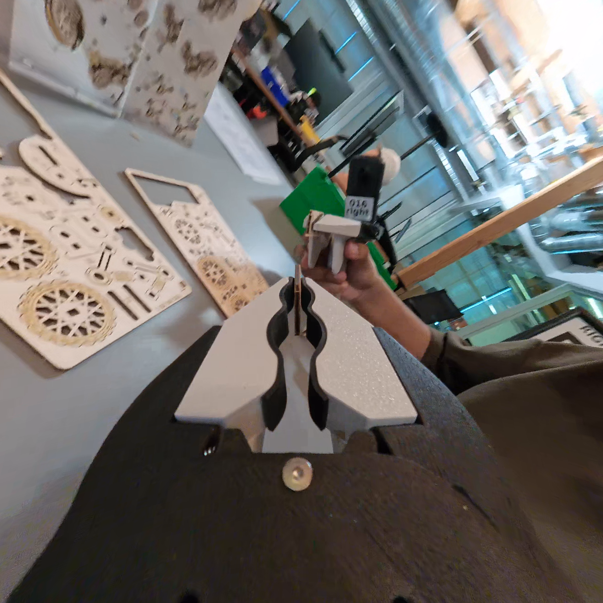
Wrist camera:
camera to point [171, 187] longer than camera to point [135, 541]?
Yep.
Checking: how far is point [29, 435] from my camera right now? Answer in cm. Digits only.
8.6
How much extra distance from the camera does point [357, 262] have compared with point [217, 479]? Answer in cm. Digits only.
26.7
